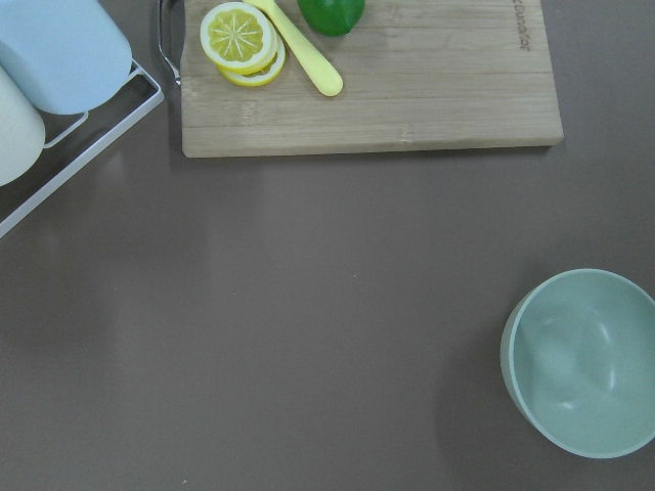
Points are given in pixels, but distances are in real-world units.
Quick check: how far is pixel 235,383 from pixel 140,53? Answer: Looks like 0.289 m.
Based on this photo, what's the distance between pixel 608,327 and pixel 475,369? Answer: Close to 0.115 m.
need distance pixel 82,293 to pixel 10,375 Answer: roughly 0.077 m
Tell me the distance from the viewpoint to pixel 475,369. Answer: The depth is 0.392 m.
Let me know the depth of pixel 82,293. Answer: Around 0.367 m.
